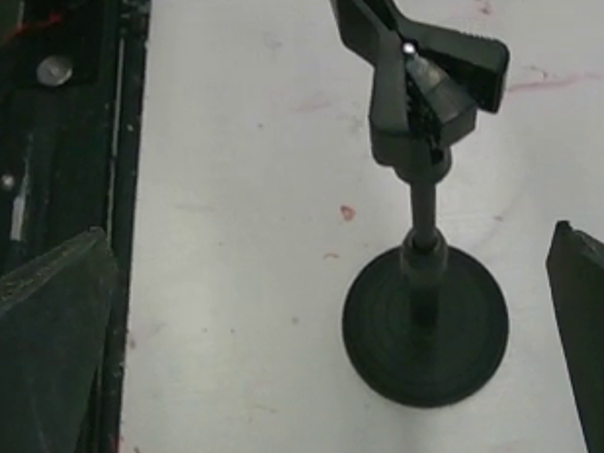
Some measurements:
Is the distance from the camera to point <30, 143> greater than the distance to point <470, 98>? Yes
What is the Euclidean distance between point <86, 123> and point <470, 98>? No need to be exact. Approx. 446 mm
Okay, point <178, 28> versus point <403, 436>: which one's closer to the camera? Point <403, 436>
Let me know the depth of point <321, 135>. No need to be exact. Approx. 586 mm
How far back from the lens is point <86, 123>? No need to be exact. Approx. 621 mm
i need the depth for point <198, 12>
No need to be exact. Approx. 650 mm
